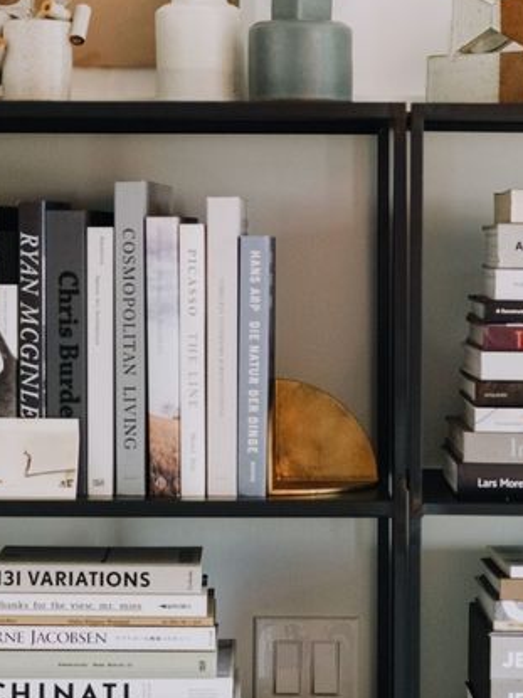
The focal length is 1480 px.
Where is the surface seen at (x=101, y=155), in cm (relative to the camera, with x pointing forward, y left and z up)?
(178, 19, 23)

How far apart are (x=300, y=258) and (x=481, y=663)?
507mm

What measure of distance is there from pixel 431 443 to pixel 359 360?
13 cm

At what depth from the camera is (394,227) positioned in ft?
5.15

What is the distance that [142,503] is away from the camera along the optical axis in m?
1.53

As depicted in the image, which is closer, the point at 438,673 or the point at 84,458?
the point at 84,458

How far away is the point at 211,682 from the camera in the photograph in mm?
1590

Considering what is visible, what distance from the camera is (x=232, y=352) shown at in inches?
60.5

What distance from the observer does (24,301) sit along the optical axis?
154 cm

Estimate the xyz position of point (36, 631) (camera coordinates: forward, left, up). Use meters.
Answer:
(1.59, 0.24, -0.29)

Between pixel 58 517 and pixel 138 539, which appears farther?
pixel 138 539

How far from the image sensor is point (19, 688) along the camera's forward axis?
159 cm

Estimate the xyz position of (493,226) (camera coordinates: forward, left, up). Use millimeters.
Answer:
(1591, -250, 132)

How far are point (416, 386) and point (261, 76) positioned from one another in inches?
14.4

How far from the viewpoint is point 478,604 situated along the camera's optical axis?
168 centimetres

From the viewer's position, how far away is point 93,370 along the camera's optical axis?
1.54 m

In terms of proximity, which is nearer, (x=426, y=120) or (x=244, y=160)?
(x=426, y=120)

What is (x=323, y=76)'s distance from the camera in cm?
155

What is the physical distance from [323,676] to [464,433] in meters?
0.42

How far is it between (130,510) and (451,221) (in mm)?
544

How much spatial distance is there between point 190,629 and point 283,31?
0.64 metres
